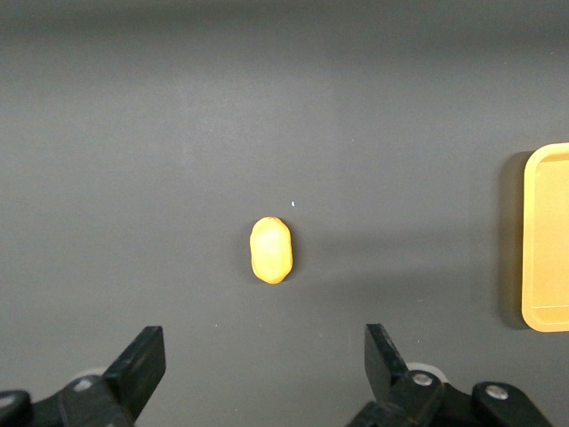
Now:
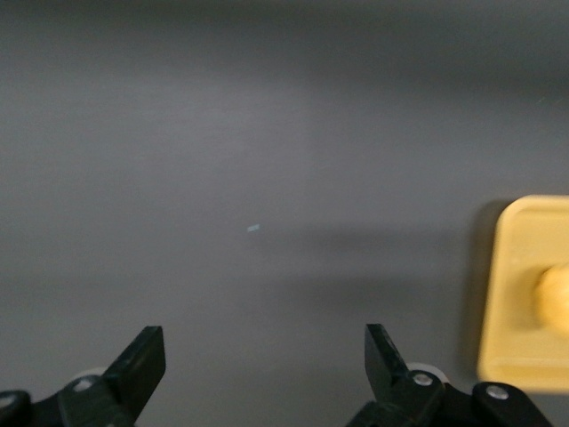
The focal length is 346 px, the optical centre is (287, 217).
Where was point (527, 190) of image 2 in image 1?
[547, 141]
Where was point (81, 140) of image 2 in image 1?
[128, 147]
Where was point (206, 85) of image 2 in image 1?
[235, 82]
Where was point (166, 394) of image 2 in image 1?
[227, 374]
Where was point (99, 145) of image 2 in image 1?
[144, 149]
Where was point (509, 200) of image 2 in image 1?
[531, 152]
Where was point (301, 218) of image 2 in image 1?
[335, 193]
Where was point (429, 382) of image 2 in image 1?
on the gripper
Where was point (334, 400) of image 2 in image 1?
hidden
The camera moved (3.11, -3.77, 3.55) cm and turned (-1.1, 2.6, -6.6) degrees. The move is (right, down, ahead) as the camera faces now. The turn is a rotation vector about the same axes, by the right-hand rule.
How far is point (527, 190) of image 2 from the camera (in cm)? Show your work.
Match in image 1: (547, 141)
Lens distortion: small
Corrected for the turn = (547, 141) rotated by (1.1, -2.6, 6.6) degrees = (531, 165)
Disparity in y = 165 − 190 = -25 px
Pixels from centre = 165 − 217 = -52 px
Depth = (focal length × move down − pixels from centre × move ahead) ÷ disparity = (346 × (-3.77) − (-52) × 3.55) ÷ (-25) = (-1304.42 − (-184.6)) ÷ (-25) = -1119.82 ÷ (-25) = 44.8 cm
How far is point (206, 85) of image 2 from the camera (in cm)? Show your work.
Match in image 1: (235, 82)
Lens distortion: small
Corrected for the turn = (235, 82) rotated by (1.1, -2.6, 6.6) degrees = (235, 67)
Disparity in x = 235 − 206 = 29 px
Pixels from centre = 235 − 287 = -52 px
Depth = (focal length × move right − pixels from centre × move ahead) ÷ disparity = (346 × 3.11 − (-52) × 3.55) ÷ 29 = (1076.06 − (-184.6)) ÷ 29 = 1260.66 ÷ 29 = 43.5 cm
